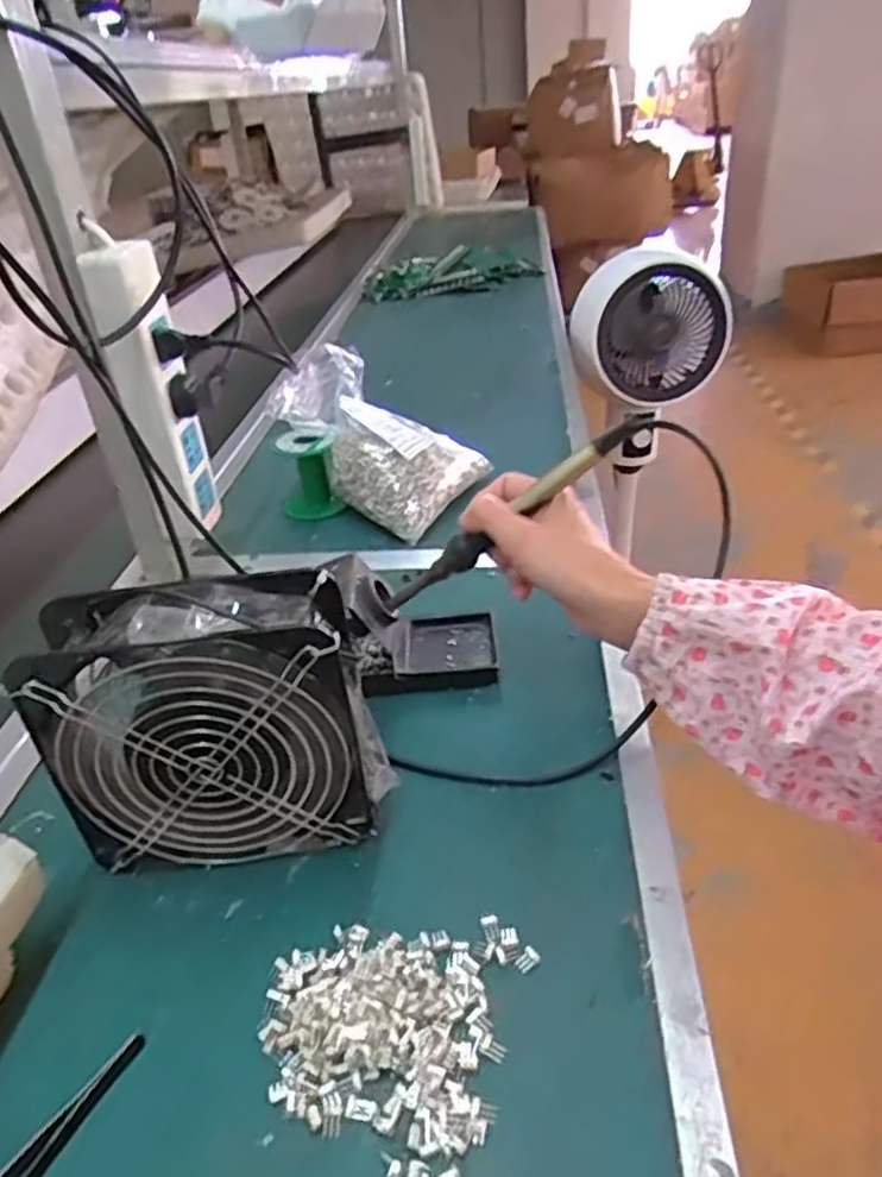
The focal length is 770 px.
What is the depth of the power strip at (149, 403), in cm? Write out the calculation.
Opposite edges: (128, 241), (211, 529)
Real size across the line of sight ≈ 23.1 cm
Size in the image = sqrt((211 - 128)^2 + (529 - 241)^2) = 300 px
Depth = focal length * real size / size in the image = 770 * 23.1 / 300 = 59.3 cm
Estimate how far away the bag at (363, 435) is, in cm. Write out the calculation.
Opposite edges: (285, 377), (447, 508)
Real size across the line of sight ≈ 19.9 cm
Size in the image = sqrt((447 - 285)^2 + (508 - 377)^2) = 208 px
Depth = focal length * real size / size in the image = 770 * 19.9 / 208 = 73.7 cm
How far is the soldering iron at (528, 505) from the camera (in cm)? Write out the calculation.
Opposite edges: (389, 610), (635, 415)
Real size across the line of sight ≈ 18.8 cm
Size in the image = sqrt((635 - 389)^2 + (610 - 415)^2) = 314 px
Depth = focal length * real size / size in the image = 770 * 18.8 / 314 = 46.1 cm
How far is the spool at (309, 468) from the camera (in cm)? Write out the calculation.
Opposite edges: (299, 427), (318, 520)
Real size across the line of sight ≈ 9.1 cm
Size in the image = sqrt((318 - 299)^2 + (520 - 427)^2) = 95 px
Depth = focal length * real size / size in the image = 770 * 9.1 / 95 = 73.8 cm
